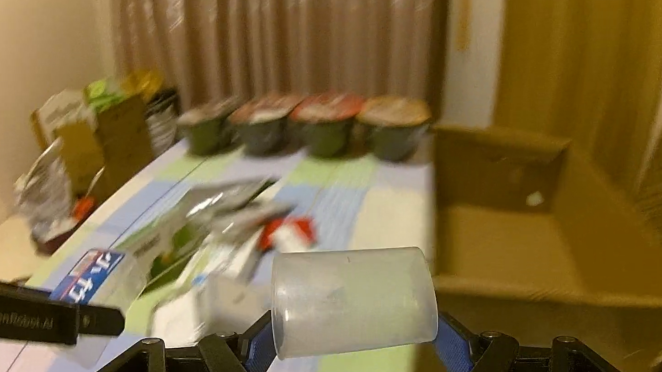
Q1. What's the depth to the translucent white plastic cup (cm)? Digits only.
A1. 12.8

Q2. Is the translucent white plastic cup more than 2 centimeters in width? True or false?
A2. True.

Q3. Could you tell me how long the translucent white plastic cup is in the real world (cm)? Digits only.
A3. 6.4

